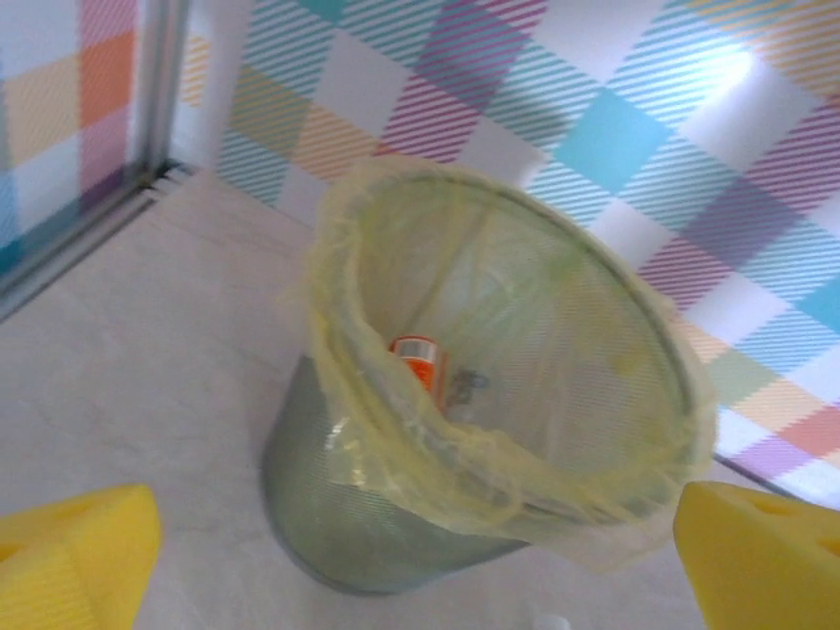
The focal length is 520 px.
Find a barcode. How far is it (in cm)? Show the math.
Position in the image: (412, 347)
Endpoints: (397, 345), (434, 353)
Span in pixels = √((434 - 397)² + (353 - 345)²) = 38 px
Real span ≈ 3.7 cm
Distance = focal length · real span / span in pixels = 520 · 3.7 / 38 = 50.6 cm
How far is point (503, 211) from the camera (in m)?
0.417
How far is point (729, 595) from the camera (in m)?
0.080
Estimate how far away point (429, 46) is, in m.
0.519
